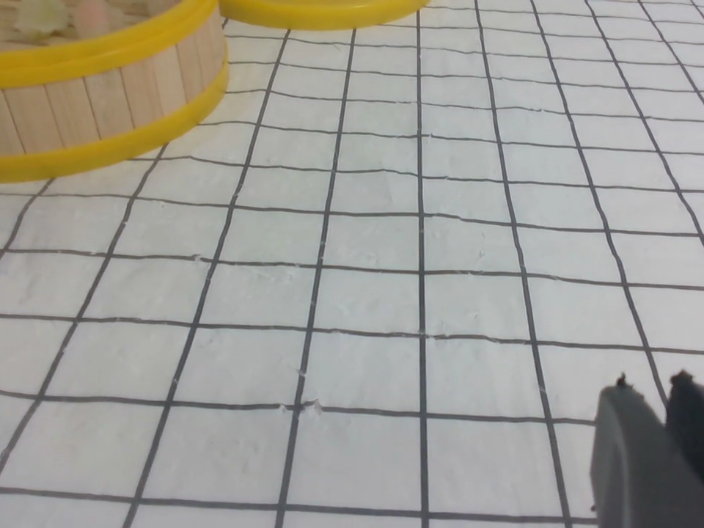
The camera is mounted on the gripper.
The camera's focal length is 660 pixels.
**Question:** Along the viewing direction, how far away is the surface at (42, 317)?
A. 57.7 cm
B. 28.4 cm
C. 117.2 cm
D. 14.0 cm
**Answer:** B

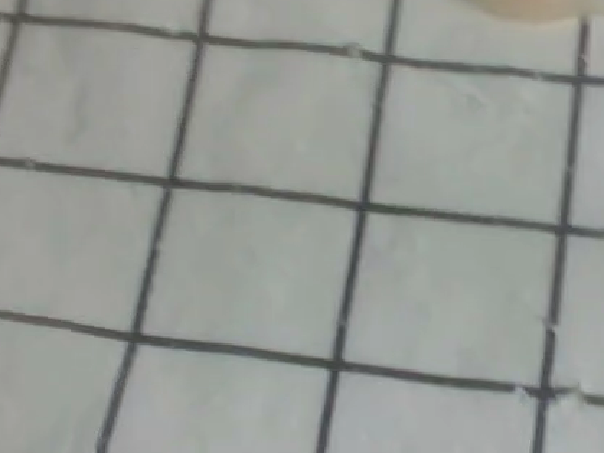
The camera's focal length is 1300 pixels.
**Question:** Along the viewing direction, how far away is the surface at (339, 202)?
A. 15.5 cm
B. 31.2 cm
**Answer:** B

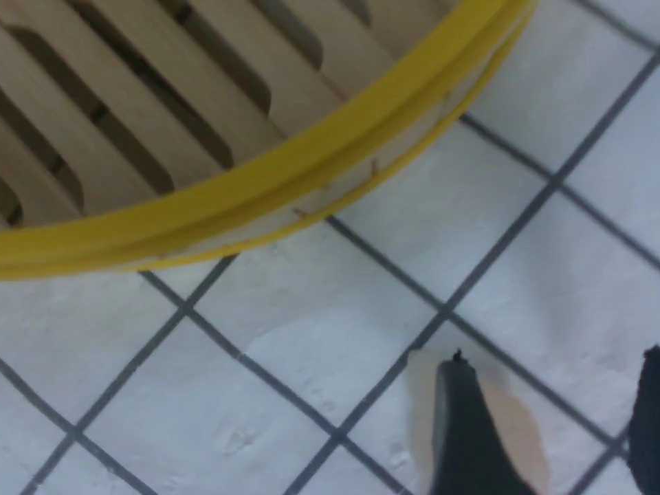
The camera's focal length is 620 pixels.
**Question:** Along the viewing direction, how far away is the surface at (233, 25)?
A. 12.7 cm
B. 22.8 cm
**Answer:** A

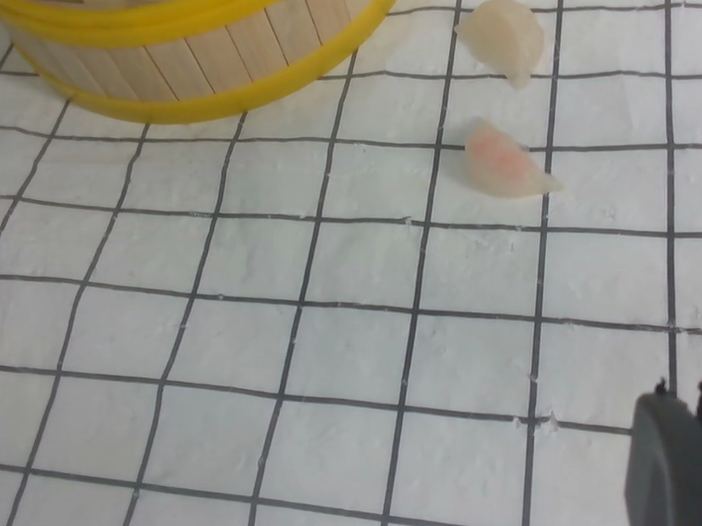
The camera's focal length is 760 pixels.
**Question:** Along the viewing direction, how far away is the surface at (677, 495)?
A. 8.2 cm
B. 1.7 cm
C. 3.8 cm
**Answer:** A

